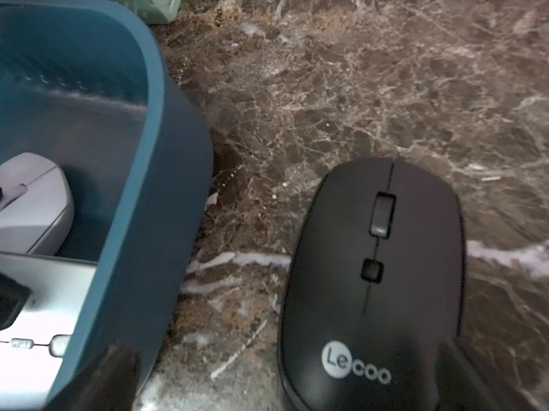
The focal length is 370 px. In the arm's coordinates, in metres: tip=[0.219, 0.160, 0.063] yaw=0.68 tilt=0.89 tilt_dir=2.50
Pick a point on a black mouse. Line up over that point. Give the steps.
Black mouse: pixel (374, 292)
Going straight down, the gripper lands at: (304, 354)
Offset right in the picture ~ 0.023 m
Offset up in the picture ~ 0.017 m
Picture right, in the arm's axes = (cos(yaw), sin(yaw)) = (cos(0.68), sin(0.68)) = (0.778, 0.629)
Picture up, in the arm's axes = (-sin(yaw), cos(yaw)) = (-0.629, 0.778)
Move = offset right * picture right + offset up * picture up = 0.023 * (0.778, 0.629) + 0.017 * (-0.629, 0.778) = (0.007, 0.028) m
Goal = tip + move = (0.219, 0.160) + (0.007, 0.028) = (0.226, 0.188) m
Distance to move = sqrt(0.007**2 + 0.028**2) = 0.029 m
Lined up to begin with (within 0.02 m)? 0.029 >= 0.02, so no
